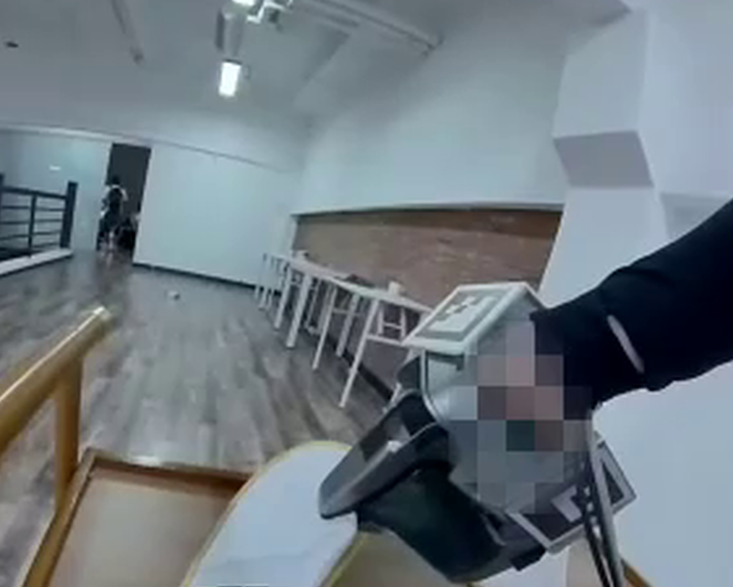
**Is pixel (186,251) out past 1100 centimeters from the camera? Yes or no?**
no

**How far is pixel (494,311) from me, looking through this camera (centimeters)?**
24.0 centimeters

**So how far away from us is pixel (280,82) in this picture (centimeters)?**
539.1 centimeters

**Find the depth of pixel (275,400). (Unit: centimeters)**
225.2 centimeters

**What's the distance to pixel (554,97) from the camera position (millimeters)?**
2043 millimeters

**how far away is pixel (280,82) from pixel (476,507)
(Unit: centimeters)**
613.3 centimeters

